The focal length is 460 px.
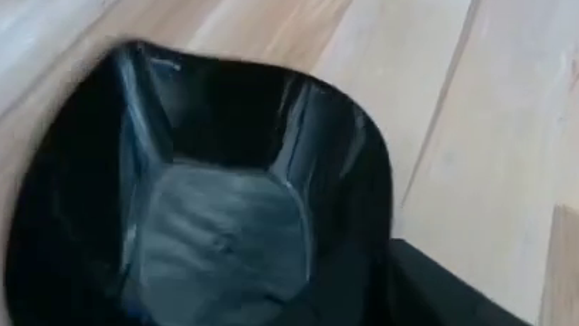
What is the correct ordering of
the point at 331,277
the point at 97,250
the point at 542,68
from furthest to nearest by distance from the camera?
the point at 542,68, the point at 97,250, the point at 331,277

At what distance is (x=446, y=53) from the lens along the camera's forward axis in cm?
16.7

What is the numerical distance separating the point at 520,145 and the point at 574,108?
1.17 inches

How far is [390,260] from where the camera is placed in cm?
9.4

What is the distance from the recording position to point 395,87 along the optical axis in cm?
15.7

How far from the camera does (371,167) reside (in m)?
0.122

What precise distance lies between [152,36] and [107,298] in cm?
9.4

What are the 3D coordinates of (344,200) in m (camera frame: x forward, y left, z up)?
(0.119, -0.014, -0.010)

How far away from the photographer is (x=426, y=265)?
0.286 ft

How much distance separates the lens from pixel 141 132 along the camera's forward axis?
130 mm

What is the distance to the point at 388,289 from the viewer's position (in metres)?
0.094

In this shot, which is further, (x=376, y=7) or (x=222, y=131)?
(x=376, y=7)

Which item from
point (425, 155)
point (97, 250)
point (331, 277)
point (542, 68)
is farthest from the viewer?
point (542, 68)

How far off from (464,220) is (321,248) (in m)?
0.046

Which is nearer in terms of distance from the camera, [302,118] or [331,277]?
[331,277]

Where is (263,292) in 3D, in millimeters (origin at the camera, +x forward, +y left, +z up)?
(112, 6, -32)

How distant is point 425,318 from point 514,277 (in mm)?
64

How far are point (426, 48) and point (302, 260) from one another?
9.7 centimetres

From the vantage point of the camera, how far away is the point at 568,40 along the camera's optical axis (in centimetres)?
17.3

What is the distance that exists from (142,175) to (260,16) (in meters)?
0.079

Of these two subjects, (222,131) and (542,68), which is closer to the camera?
(222,131)

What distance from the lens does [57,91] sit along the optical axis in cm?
15.2

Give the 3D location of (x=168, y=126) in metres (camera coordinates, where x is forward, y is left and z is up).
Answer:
(0.132, 0.033, 0.010)
